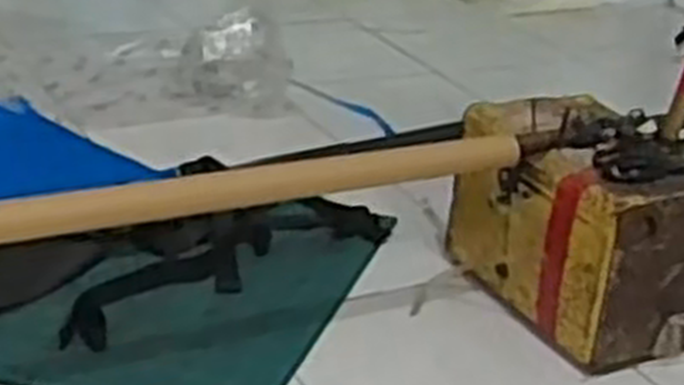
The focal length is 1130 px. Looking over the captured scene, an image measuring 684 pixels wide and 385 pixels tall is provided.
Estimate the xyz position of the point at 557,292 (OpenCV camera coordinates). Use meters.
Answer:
(0.257, 0.119, 1.324)

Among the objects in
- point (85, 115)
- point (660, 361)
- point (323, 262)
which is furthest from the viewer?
point (85, 115)

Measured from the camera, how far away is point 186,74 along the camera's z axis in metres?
2.021

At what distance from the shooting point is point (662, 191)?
1.259m

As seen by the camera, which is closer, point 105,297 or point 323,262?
point 105,297

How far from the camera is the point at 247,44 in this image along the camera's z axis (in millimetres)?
1957

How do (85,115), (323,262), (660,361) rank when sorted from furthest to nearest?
1. (85,115)
2. (323,262)
3. (660,361)

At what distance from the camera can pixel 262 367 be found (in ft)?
4.313

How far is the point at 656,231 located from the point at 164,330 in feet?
1.951

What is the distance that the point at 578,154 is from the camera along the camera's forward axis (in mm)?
1331

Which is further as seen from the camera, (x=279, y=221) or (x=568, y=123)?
(x=279, y=221)

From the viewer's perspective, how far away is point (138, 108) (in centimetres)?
198.6

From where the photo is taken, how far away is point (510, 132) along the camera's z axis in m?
1.393

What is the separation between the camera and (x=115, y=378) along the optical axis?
127.8 cm

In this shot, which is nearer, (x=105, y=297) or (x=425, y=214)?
(x=105, y=297)

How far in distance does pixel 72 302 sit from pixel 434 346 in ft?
1.434

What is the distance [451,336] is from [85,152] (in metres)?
0.736

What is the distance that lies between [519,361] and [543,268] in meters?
0.119

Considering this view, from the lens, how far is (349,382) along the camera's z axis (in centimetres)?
129.5

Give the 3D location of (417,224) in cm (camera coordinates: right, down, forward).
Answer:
(11.3, 4.8, 168.3)

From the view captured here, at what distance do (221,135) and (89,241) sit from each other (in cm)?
43.6

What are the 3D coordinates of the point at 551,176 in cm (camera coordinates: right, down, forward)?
(24.8, -1.9, 131.5)

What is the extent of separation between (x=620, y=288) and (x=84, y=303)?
0.641 metres
